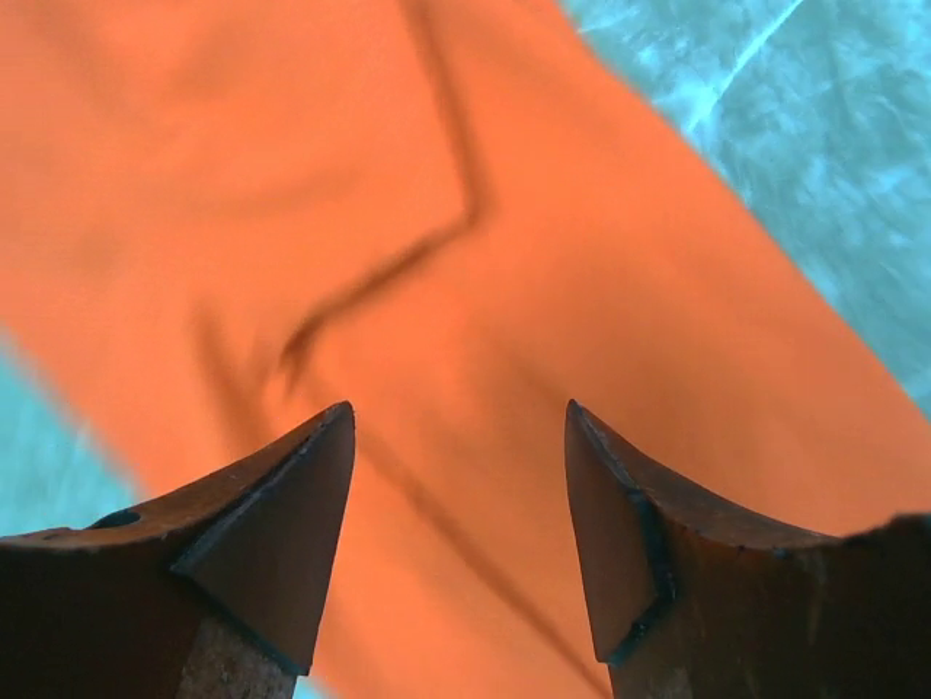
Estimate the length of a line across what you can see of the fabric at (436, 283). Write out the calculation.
Physical size ≈ 17.2 cm
Edge pixels: (267, 440), (637, 97)
Size in the image = √((637 − 267)² + (440 − 97)²) = 505 px
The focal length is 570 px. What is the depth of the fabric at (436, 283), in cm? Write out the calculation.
Depth = focal length × physical size / size in the image = 570 × 17.2 / 505 = 19.4 cm
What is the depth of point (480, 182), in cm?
17.5
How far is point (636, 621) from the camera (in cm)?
7.9
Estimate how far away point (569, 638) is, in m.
0.232
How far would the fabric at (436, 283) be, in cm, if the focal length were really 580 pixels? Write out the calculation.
Depth = focal length × physical size / size in the image = 580 × 17.2 / 505 = 19.8 cm
